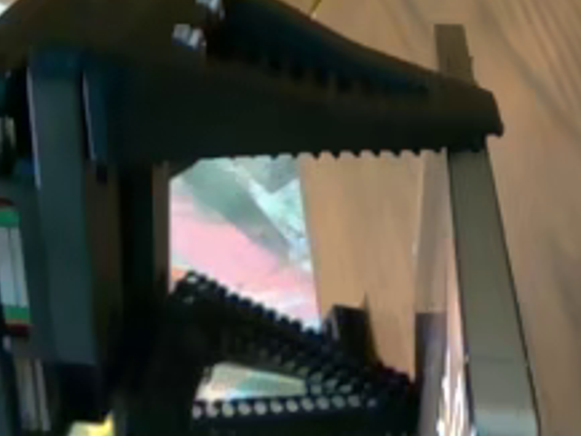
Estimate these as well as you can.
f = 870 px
[request] What is the distance between the camera and the point at (266, 89)? Reply in plain English.
[reply] The point at (266, 89) is at a depth of 15.0 cm.
[request] Please report the distance between the lens and the point at (352, 180). Reply in plain English.
[reply] From the look of it, the point at (352, 180) is 62.8 cm from the camera.
[request] How far apart are the point at (113, 357) and the point at (352, 180) in real space, point to point? Reply in plain English.
[reply] Measured in 3D, the distance from the point at (113, 357) to the point at (352, 180) is 44.5 cm.
[request] Can you tell how far the point at (159, 156) is from the camera? Reply in plain English.
[reply] In camera coordinates, the point at (159, 156) has a depth of 15.1 cm.
[request] Depth estimate for the point at (560, 28), please. Reply in plain English.
[reply] In this image, the depth of the point at (560, 28) is roughly 41.5 cm.
[request] what depth is the point at (499, 49) at
Reply in plain English.
[reply] From the look of it, the point at (499, 49) is 46.8 cm from the camera.
